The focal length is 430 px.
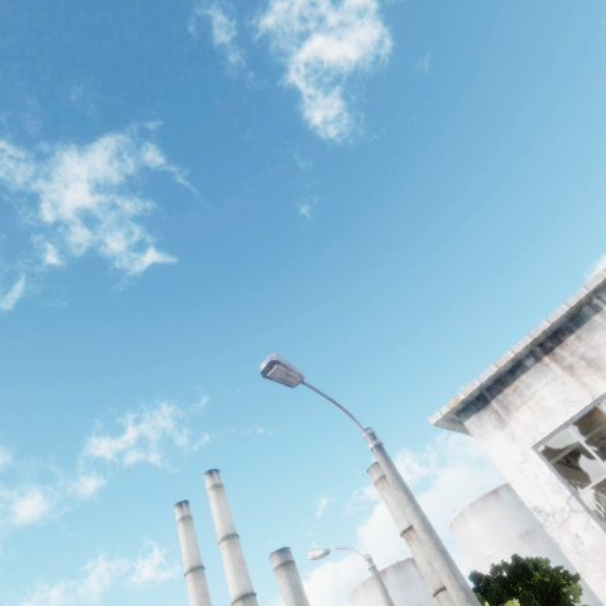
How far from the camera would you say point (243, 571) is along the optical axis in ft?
142

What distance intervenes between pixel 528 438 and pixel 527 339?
2.52 meters

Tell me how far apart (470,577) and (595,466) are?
721 inches

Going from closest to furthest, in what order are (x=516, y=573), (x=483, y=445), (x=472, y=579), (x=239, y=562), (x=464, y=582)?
(x=464, y=582) → (x=483, y=445) → (x=516, y=573) → (x=472, y=579) → (x=239, y=562)

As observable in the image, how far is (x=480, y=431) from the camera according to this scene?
38.2ft

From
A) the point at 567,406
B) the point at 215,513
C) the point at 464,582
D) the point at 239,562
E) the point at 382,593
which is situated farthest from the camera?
the point at 215,513

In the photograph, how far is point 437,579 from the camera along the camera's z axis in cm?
7301

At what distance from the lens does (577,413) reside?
1029 centimetres

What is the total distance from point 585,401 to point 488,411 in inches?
89.5

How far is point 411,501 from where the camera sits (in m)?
7.74

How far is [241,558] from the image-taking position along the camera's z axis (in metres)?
44.3

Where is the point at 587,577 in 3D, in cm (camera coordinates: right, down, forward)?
(610, 592, 904)

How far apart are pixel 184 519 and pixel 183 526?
0.80 m

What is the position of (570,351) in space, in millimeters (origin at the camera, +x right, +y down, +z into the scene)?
(6680, 1268, 10877)

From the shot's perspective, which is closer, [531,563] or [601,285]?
[601,285]

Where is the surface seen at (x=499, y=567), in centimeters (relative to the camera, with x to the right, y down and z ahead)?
(1440, 1960, 3088)

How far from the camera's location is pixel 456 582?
6727 millimetres

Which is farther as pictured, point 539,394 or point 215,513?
point 215,513

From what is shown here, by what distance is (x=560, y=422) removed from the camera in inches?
411

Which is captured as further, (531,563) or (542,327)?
(531,563)

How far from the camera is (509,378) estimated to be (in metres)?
11.6

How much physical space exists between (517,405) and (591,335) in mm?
2443

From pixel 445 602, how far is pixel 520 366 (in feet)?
261
